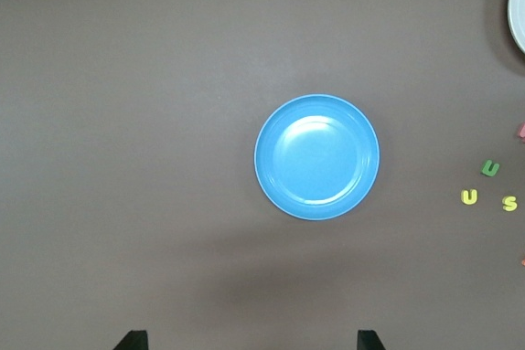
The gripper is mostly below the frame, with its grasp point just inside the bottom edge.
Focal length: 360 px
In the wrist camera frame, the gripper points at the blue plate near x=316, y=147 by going up.
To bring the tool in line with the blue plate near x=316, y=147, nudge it right.
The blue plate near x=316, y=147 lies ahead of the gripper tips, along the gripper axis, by 421 mm.
